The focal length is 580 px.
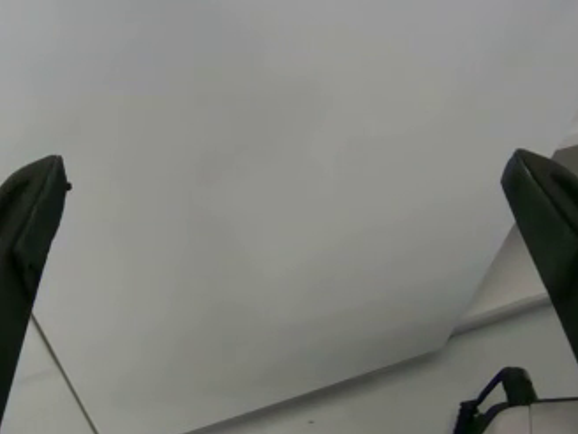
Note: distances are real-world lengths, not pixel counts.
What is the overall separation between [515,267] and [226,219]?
1.657 ft

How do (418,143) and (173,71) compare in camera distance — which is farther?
(418,143)

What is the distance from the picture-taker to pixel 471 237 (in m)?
0.454

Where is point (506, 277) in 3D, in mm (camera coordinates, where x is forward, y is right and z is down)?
(697, 255, 72)

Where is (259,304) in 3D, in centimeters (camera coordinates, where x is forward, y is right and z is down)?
(39.2, -2.0, 6.0)

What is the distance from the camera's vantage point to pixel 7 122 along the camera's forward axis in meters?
0.214

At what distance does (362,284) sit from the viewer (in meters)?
0.433

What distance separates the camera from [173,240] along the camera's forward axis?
30.5cm

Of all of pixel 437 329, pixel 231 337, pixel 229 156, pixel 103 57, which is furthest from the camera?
pixel 437 329

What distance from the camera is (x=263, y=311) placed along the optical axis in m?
0.401

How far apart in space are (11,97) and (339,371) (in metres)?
0.442

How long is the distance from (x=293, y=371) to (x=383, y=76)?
32.2 centimetres

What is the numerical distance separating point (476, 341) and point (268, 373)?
0.378 metres

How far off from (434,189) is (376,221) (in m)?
0.042

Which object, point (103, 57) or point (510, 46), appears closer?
point (103, 57)

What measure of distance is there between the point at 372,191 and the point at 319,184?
0.141ft

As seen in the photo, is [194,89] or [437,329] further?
[437,329]

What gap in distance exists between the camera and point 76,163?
24.1 centimetres

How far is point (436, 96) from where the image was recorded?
298 mm

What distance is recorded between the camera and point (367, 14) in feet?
0.782

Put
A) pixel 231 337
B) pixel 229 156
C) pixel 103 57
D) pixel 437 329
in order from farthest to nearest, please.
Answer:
1. pixel 437 329
2. pixel 231 337
3. pixel 229 156
4. pixel 103 57

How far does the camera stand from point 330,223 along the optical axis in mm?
347

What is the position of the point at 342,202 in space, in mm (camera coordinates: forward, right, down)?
(337, 31, -8)
